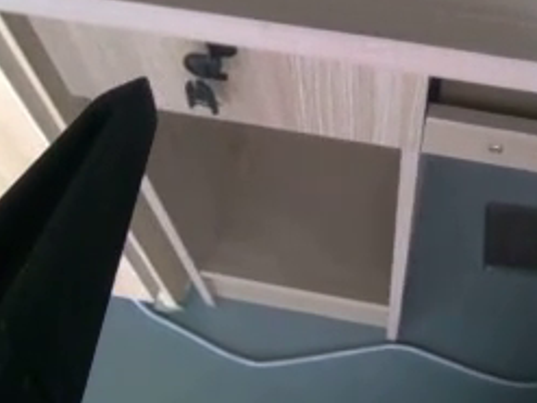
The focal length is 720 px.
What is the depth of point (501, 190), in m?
1.204
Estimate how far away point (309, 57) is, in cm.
49.3
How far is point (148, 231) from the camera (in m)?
0.868
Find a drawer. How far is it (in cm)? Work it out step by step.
Location: (288, 92)
Opposite edges: (46, 51), (421, 114)
Size in the image = sqrt((421 - 46)^2 + (114 - 51)^2) = 380 px
True size: about 28.9 cm
Distance = focal length * true size / size in the image = 720 * 28.9 / 380 = 54.8 cm
